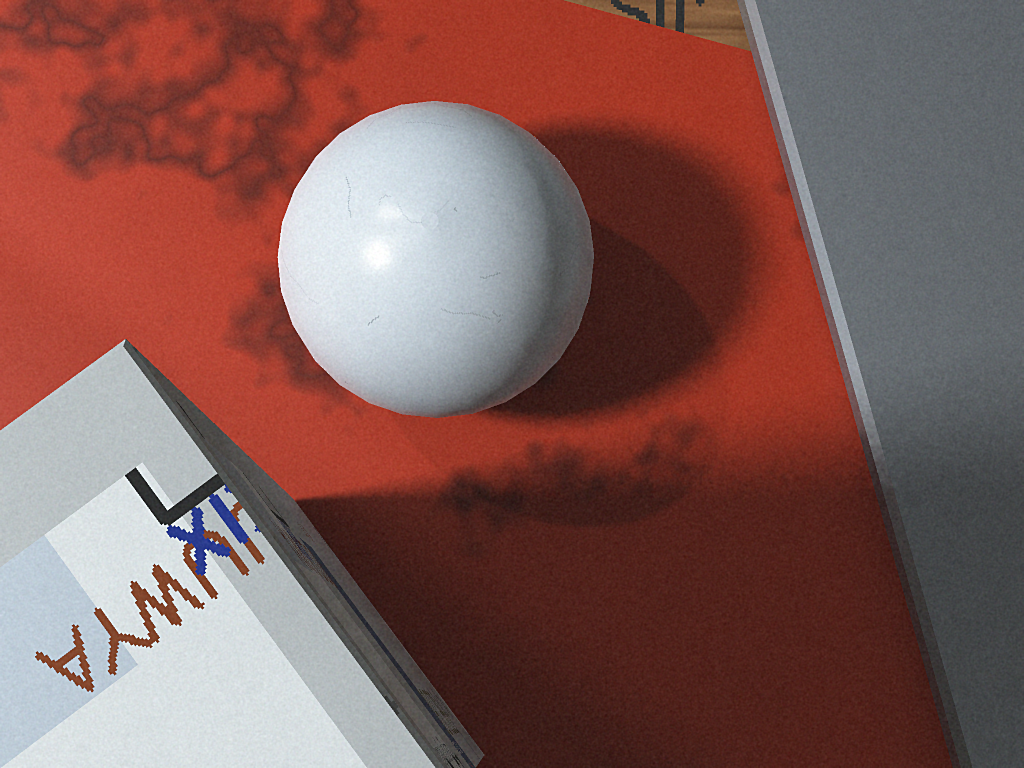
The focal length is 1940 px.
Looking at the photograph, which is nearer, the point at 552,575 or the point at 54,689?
the point at 54,689

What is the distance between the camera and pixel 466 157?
0.385 metres

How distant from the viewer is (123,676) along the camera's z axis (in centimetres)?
24.0

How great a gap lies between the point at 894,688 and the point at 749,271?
3.91 inches

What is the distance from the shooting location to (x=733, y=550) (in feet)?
1.426

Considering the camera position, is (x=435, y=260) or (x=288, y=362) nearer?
(x=435, y=260)

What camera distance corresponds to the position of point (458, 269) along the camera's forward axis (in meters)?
0.379

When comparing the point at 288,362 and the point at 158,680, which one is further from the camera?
the point at 288,362

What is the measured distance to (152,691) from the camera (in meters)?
0.240

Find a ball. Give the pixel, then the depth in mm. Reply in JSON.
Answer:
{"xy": [436, 259], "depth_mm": 378}

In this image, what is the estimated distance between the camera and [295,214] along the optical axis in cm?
39.6

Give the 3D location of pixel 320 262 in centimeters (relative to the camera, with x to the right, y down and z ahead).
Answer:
(-3.8, -2.4, 38.7)

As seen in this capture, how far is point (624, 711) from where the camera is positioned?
0.429 meters

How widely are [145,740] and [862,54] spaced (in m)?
0.266

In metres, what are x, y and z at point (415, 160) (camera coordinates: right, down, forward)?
(-0.019, -0.044, 0.384)

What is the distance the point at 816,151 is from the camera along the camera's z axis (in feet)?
1.435

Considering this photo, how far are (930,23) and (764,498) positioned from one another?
0.115 metres

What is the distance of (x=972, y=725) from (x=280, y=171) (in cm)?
19.8
